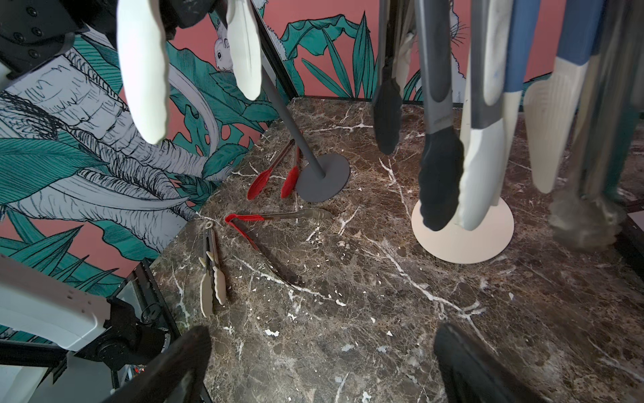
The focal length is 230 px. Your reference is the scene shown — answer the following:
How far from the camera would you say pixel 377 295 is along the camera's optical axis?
361mm

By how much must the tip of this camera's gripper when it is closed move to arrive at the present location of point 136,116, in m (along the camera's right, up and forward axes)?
(-0.133, 0.112, 0.067)

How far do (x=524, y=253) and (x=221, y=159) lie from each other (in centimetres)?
79.6

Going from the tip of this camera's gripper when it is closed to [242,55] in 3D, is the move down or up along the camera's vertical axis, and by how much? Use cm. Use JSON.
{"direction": "up", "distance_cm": 19.6}

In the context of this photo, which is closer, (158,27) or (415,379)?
(158,27)

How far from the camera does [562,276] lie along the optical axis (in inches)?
11.14

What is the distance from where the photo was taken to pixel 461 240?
0.348 meters

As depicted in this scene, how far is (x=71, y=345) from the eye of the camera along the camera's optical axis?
13.23 inches

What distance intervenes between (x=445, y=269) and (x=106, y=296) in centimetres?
88.2

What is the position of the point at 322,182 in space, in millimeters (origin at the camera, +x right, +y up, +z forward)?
(10, 54, 536)

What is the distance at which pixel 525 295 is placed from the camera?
288 mm

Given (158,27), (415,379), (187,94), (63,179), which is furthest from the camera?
(187,94)

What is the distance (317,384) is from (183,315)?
35.0 centimetres

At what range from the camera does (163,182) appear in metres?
0.664

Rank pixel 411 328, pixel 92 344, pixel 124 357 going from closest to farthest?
pixel 411 328 → pixel 92 344 → pixel 124 357

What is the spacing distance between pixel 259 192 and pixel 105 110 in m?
0.395

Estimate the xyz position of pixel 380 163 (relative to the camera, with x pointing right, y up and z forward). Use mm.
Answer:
(136, 89, 499)

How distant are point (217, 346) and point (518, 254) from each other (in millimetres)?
521

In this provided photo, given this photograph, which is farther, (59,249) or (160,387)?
(59,249)

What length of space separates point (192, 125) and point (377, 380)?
0.737 m

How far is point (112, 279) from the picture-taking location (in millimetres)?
651

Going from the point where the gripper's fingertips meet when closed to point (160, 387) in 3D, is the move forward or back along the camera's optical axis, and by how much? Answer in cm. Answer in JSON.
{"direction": "back", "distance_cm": 2.8}

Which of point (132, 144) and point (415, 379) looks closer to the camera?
point (415, 379)

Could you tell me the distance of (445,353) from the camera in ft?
0.282

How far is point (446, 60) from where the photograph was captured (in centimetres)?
12.6

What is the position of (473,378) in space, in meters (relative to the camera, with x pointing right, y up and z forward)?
(0.049, -0.051, 0.071)

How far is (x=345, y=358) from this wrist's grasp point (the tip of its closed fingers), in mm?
289
